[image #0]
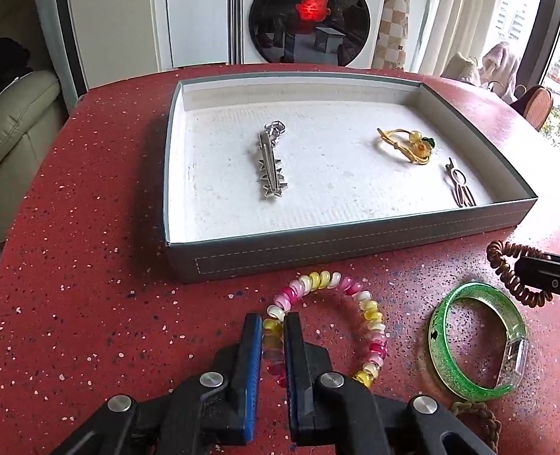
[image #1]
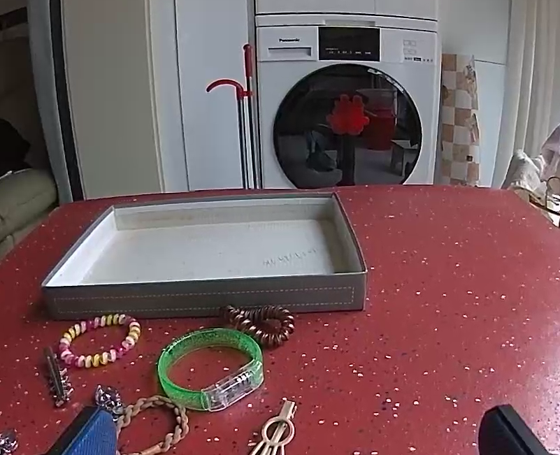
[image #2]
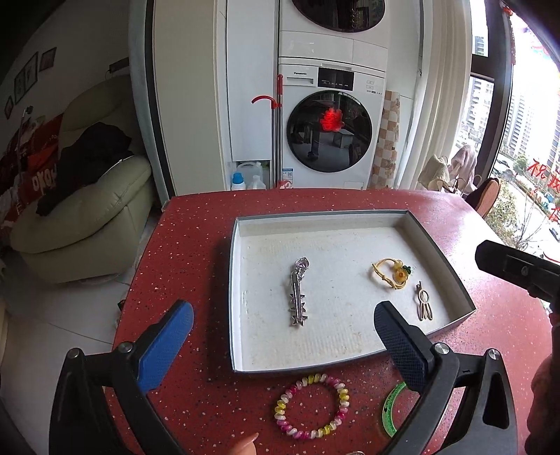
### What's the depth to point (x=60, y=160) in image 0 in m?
Somewhere near 0.239 m.

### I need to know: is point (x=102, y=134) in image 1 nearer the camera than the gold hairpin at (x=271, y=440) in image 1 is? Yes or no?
No

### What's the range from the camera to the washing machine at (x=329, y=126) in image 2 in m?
The depth is 1.055 m.

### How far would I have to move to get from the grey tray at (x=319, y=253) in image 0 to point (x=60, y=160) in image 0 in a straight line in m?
I'd say 0.269 m.

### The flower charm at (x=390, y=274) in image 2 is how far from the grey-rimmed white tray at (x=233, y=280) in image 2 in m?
About 0.207 m.

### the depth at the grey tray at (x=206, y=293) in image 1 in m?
The depth is 0.349 m.

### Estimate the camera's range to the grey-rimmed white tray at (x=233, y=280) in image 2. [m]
Looks like 0.239 m.

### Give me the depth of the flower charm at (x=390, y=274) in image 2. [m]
I'd estimate 0.269 m.

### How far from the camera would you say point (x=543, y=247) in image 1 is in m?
0.458 m, roughly.

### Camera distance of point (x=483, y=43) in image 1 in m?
Somewhere near 1.404 m.

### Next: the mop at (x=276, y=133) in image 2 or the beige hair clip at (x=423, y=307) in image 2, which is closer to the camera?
The beige hair clip is nearer.

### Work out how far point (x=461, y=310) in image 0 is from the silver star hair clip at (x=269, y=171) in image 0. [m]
The distance is about 0.164 m.

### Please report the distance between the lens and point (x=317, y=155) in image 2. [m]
Close to 1.172 m.

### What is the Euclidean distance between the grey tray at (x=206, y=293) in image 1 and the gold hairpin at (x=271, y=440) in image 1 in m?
About 0.147 m, straight-line.

